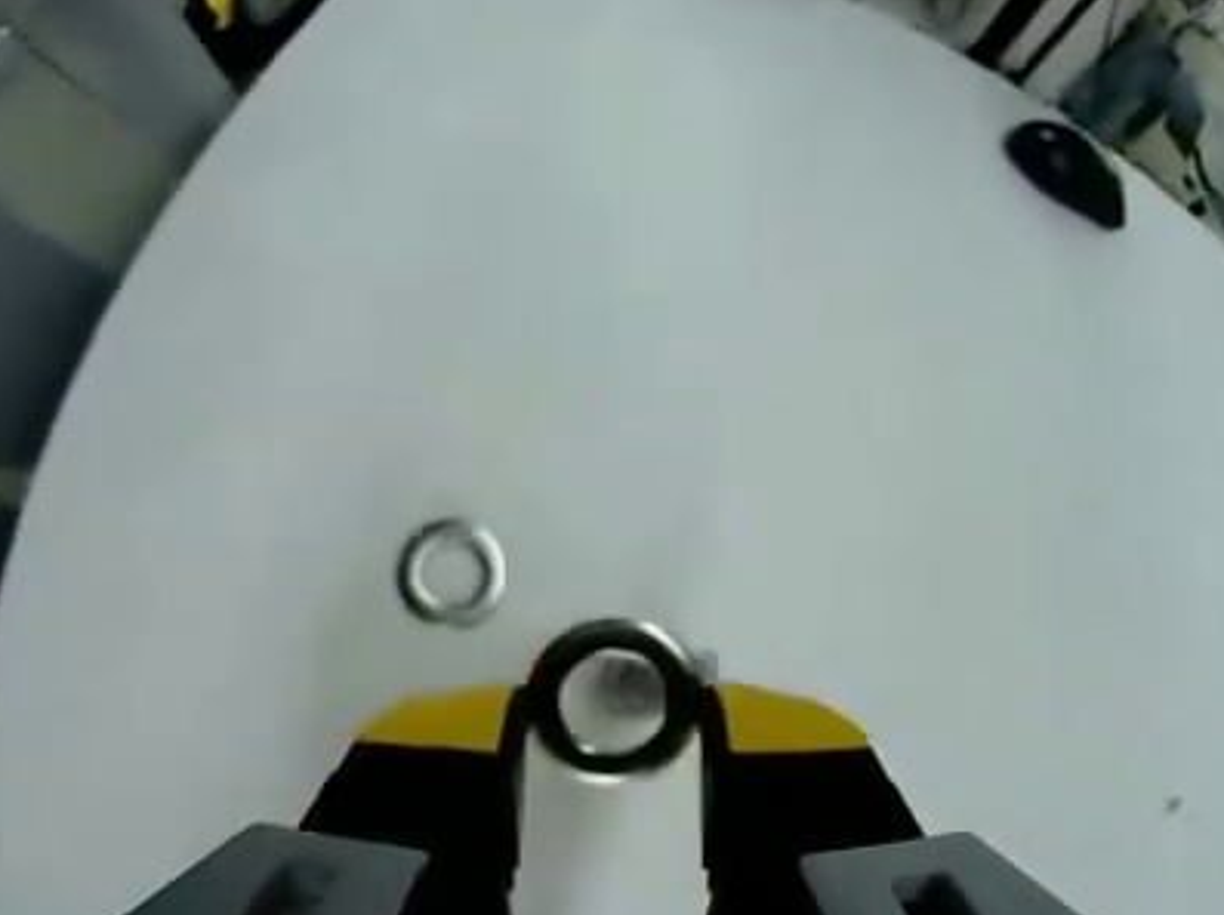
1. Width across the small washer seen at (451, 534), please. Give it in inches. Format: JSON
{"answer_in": 1.4}
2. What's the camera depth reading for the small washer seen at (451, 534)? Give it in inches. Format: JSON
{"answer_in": 8.2}
